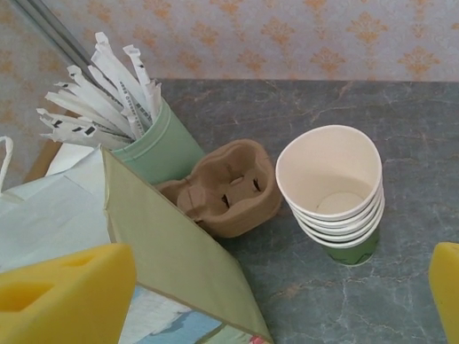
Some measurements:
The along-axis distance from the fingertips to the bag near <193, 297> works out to 98 millimeters.
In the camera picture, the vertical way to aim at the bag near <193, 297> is down.
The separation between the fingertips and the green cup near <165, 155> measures 379 millimeters.
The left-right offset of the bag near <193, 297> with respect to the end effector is 62 millimeters left.
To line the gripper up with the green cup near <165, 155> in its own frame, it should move 147 millimeters left and 153 millimeters down.
